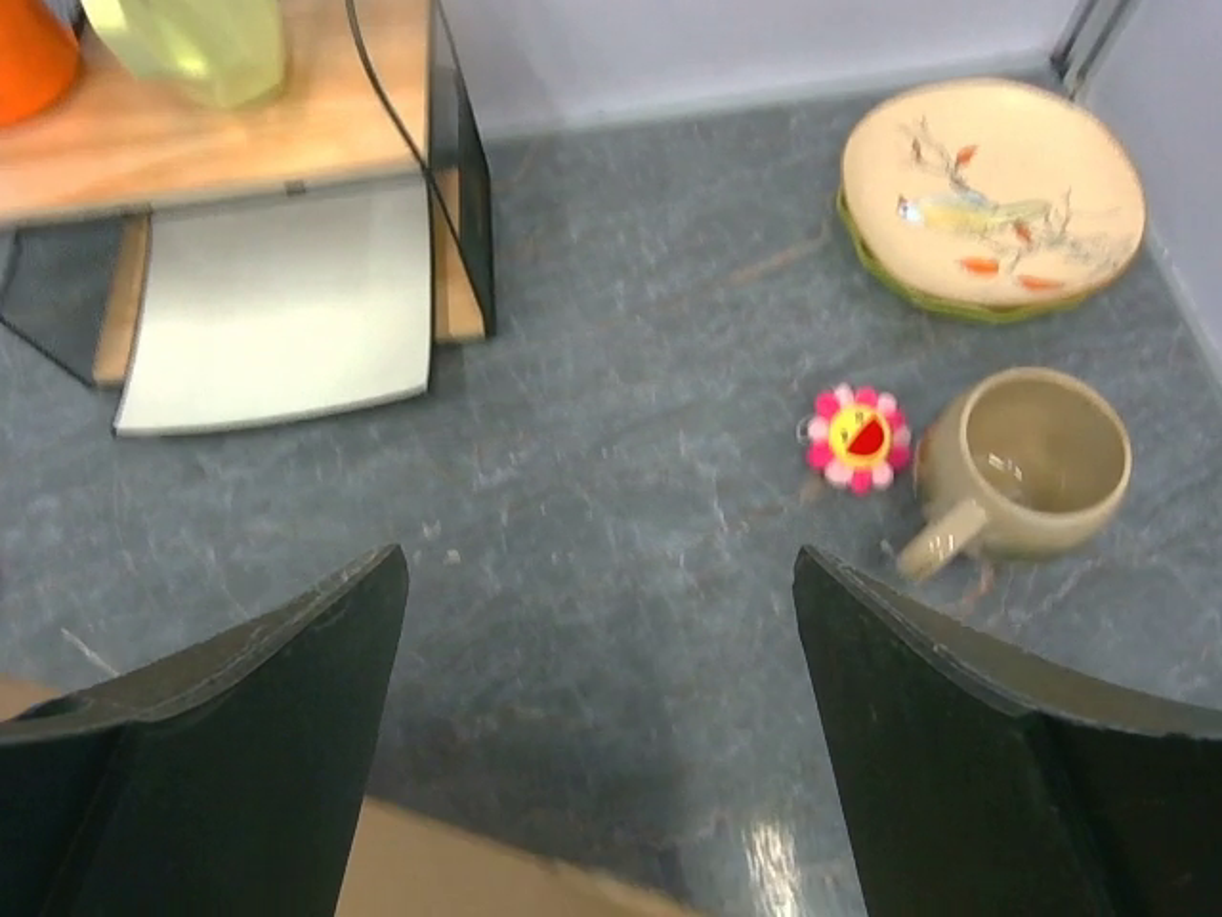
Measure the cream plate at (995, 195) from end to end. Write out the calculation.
Real size ≈ 19.1 cm
Edges: (853, 213), (1135, 171)
Size in the image = √((1135 − 853)² + (213 − 171)²) = 285 px
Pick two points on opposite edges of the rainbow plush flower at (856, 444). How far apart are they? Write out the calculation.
Real size ≈ 6.5 cm
Edges: (850, 488), (866, 388)
Size in the image = √((866 − 850)² + (488 − 388)²) = 101 px
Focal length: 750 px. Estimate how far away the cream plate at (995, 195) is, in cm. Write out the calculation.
Distance from the camera = focal length × real size ÷ size in the image = 750 × 19.1 ÷ 285 = 50.3 cm
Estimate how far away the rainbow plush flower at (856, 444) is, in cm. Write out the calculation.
Distance from the camera = focal length × real size ÷ size in the image = 750 × 6.5 ÷ 101 = 48.3 cm
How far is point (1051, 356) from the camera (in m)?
0.50
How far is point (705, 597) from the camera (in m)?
0.45
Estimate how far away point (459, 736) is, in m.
0.43
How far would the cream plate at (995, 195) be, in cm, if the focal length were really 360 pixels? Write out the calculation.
Distance from the camera = focal length × real size ÷ size in the image = 360 × 19.1 ÷ 285 = 24.1 cm
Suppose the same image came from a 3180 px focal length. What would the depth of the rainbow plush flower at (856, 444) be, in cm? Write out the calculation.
Distance from the camera = focal length × real size ÷ size in the image = 3180 × 6.5 ÷ 101 = 204.7 cm
